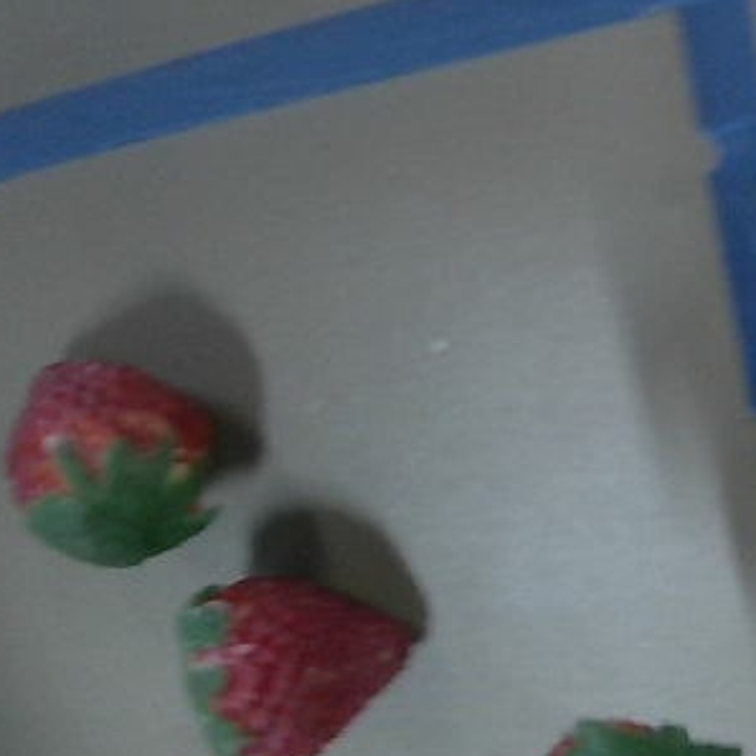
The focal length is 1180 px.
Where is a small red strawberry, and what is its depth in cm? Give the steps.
Position in the image: (287, 658)
Opposite edges: (181, 634), (361, 709)
Size in pixels = √((361 - 181)² + (709 - 634)²) = 195 px
True size ≈ 3.1 cm
Depth = focal length × true size / size in pixels = 1180 × 3.1 / 195 = 18.8 cm
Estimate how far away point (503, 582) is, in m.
0.196
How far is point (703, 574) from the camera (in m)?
0.184
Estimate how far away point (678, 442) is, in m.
0.177
